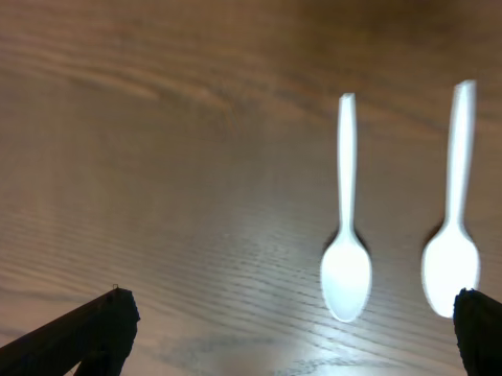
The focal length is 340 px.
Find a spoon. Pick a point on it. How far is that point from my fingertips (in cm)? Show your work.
Where the fingertips would meet: at (287, 308), depth: about 9.5 cm
Spoon: at (345, 262), depth: about 26.2 cm
Ahead = object depth - fingertip depth = 26.2 - 9.5 = 16.7 cm
Right of the fingertips: about 4.3 cm
Down from the fingertips: about 2.3 cm
Straight-line distance = sqrt(ahead^2 + right^2 + down^2) = sqrt(16.7^2 + 4.3^2 + 2.3^2) = 17.4 cm
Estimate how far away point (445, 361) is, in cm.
26.6
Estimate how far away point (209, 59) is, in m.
0.259
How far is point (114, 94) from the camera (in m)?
0.272
